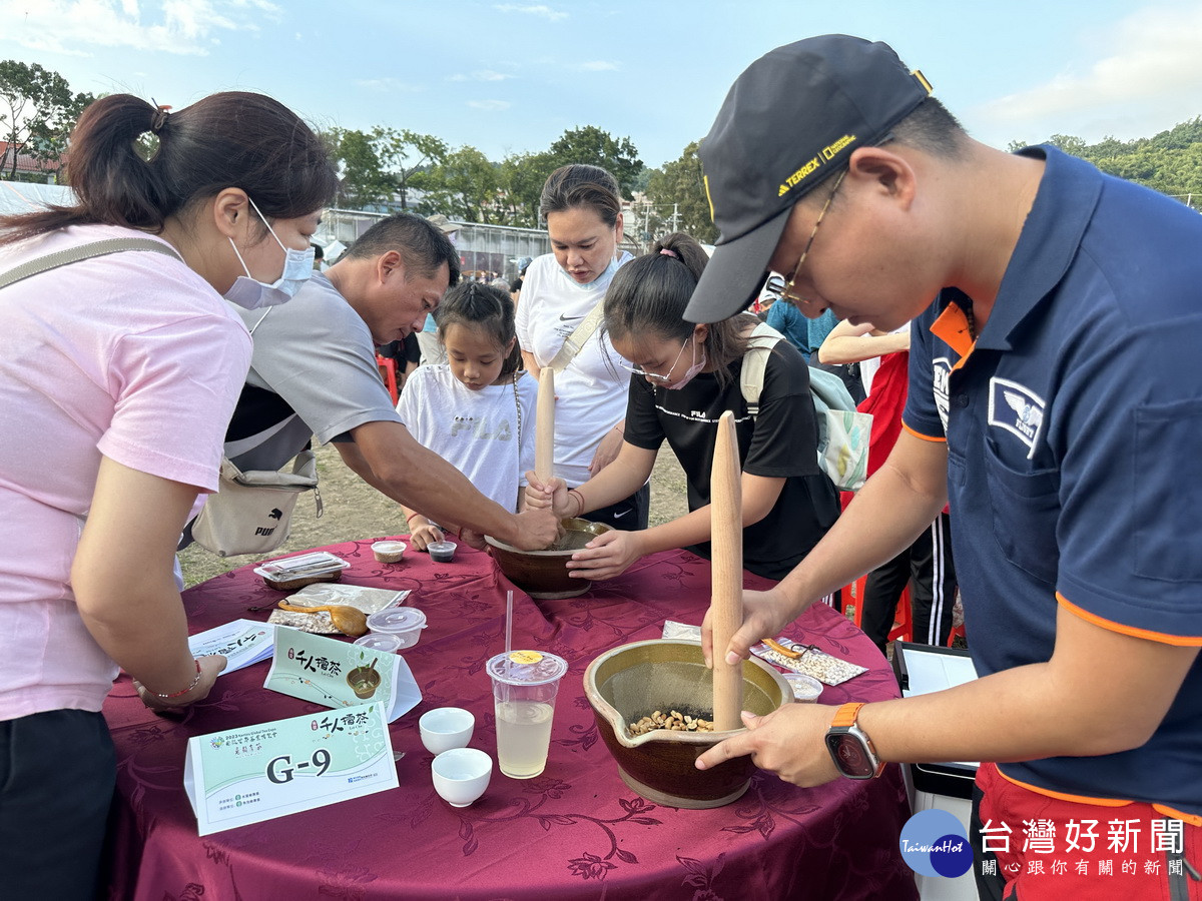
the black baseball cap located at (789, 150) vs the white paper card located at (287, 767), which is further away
white paper card
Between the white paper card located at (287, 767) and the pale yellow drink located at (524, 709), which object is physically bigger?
white paper card
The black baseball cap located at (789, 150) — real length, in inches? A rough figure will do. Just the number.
10
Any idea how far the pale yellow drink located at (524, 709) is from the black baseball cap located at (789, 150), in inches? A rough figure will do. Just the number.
23
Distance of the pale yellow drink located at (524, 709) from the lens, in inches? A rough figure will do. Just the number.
36
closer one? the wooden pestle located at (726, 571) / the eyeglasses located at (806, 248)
eyeglasses
